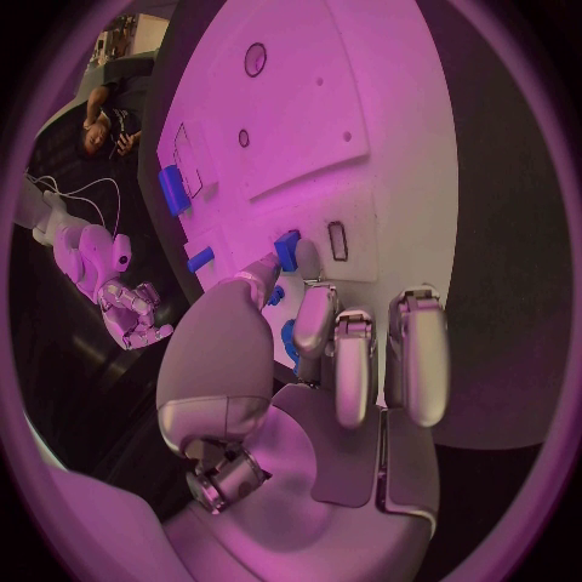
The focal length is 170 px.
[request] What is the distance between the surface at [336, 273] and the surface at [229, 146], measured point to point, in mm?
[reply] 130mm
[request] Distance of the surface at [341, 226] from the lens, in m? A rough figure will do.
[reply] 0.10m
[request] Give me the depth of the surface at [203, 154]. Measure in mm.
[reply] 138mm
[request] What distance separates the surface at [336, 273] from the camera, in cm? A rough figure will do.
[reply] 12cm
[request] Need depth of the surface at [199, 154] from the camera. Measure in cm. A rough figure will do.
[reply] 14cm
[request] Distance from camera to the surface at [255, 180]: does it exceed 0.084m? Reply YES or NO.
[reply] YES
